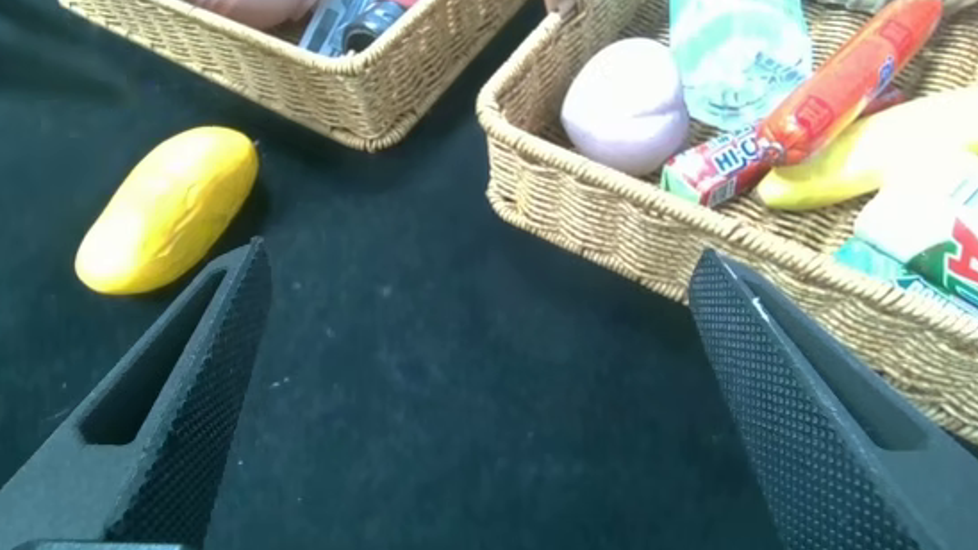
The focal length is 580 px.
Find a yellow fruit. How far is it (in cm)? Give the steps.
Pixel: (184, 190)
Edges: (107, 294), (229, 131)
Span in the image = √((229 − 107)² + (294 − 131)²) = 204 px
Real span ≈ 11.4 cm
Distance from the camera = focal length × real span / span in the image = 580 × 11.4 / 204 = 32.4 cm
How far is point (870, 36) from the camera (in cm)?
27.5
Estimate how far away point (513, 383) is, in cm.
27.4
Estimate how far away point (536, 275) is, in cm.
30.0
